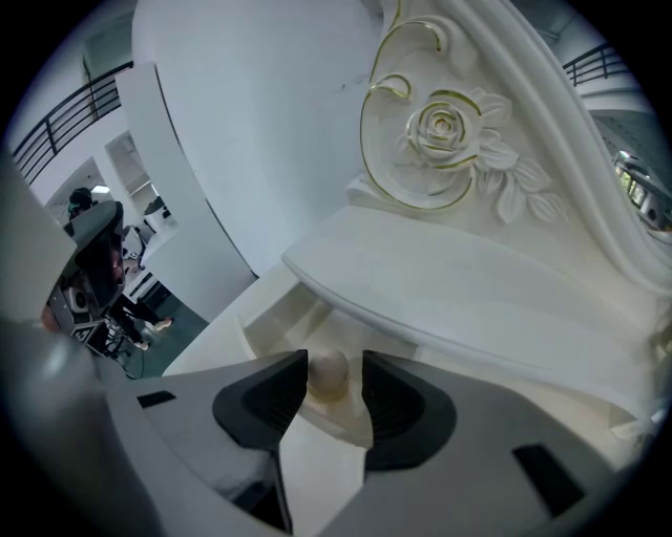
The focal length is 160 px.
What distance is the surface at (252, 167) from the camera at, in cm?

33.6 centimeters.

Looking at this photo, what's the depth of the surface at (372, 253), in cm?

14.7 centimeters.

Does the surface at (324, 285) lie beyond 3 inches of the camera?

Yes.

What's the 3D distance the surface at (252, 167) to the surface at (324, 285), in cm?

40.5 centimeters.

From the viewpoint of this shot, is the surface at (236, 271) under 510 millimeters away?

No.

